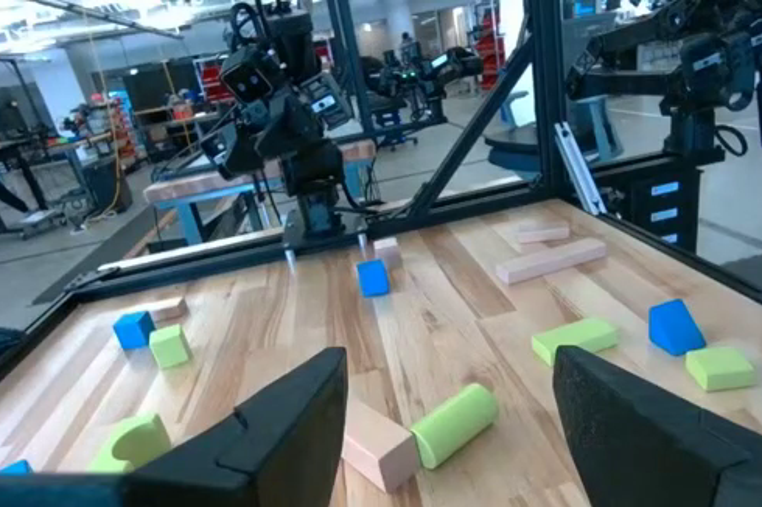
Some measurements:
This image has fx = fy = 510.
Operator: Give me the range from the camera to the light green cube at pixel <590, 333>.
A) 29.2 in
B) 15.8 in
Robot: B
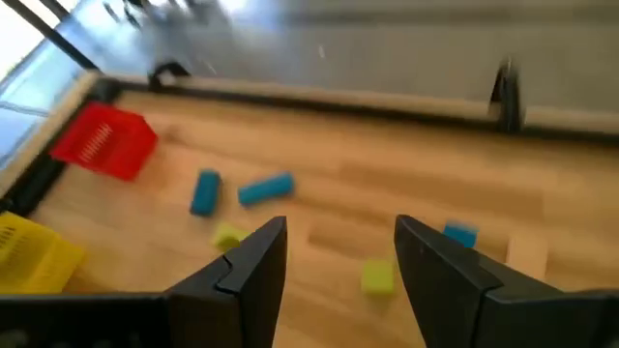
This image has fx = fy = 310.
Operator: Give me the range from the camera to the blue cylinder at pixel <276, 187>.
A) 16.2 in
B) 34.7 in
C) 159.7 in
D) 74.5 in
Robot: A
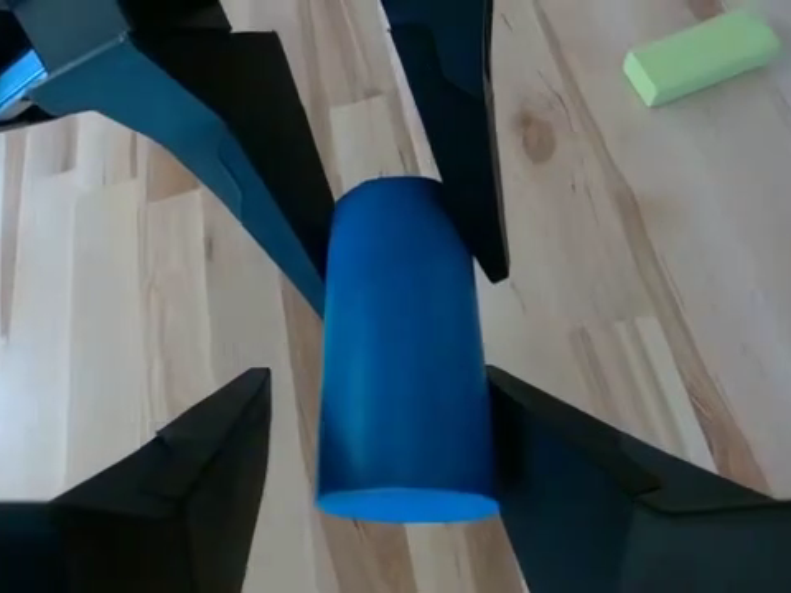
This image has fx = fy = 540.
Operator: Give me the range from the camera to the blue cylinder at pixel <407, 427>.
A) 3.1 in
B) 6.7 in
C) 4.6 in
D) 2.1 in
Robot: A
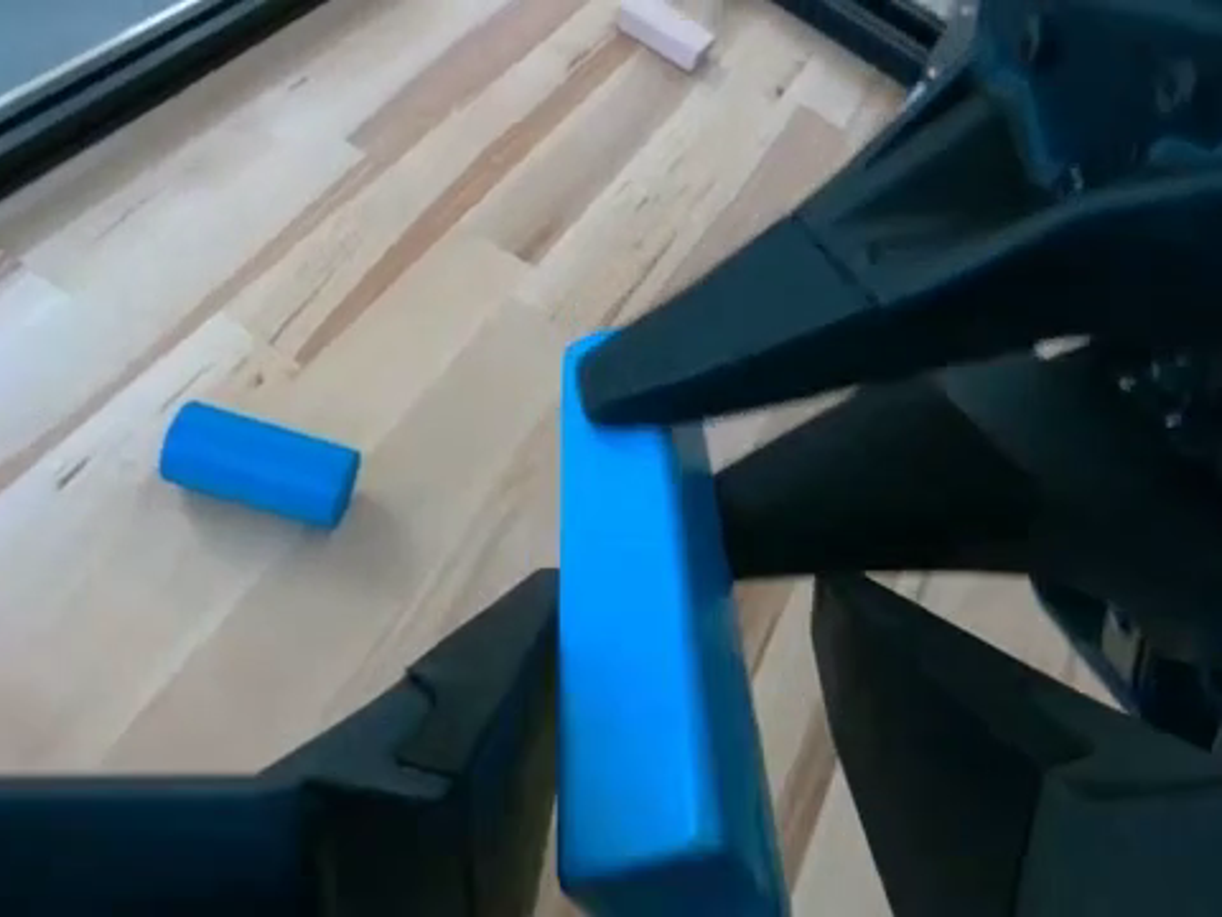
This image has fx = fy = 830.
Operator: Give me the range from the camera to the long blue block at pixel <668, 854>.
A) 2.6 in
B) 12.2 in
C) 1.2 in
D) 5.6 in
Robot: A
